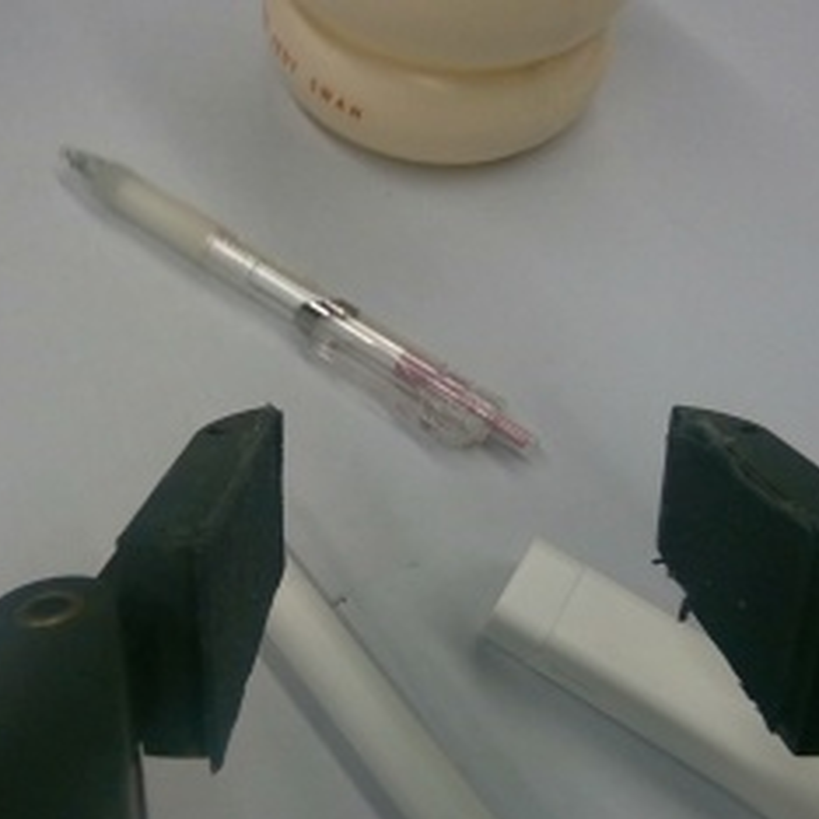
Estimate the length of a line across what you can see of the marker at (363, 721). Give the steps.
Actual size ≈ 1.3 cm
Endpoints: (343, 737), (399, 694)
Apparent size = √((399 - 343)² + (737 - 694)²) = 71 px
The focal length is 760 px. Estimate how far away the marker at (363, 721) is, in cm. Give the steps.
Distance from the camera = focal length · actual size / apparent size = 760 · 1.3 / 71 = 13.9 cm
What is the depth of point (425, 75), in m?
0.190
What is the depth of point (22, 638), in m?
0.062
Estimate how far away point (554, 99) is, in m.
0.205
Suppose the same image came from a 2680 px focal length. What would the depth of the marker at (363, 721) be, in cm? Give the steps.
Distance from the camera = focal length · actual size / apparent size = 2680 · 1.3 / 71 = 49.1 cm
